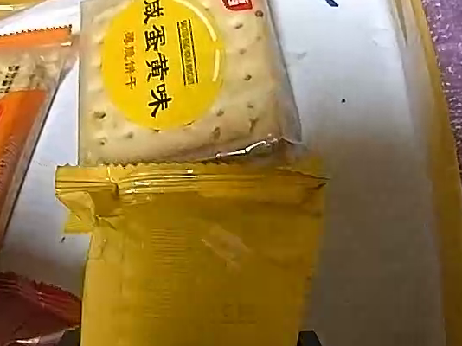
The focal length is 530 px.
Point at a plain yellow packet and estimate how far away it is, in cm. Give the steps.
Position in the image: (203, 254)
Endpoints: (83, 309), (301, 322)
Apparent span = √((301 − 83)² + (322 − 309)²) = 218 px
True span ≈ 4.4 cm
Depth = focal length × true span / apparent span = 530 × 4.4 / 218 = 10.7 cm
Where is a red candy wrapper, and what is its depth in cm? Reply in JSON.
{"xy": [6, 324], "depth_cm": 13.8}
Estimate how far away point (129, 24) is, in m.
0.177
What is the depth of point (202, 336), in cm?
10.1
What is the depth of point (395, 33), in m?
0.160
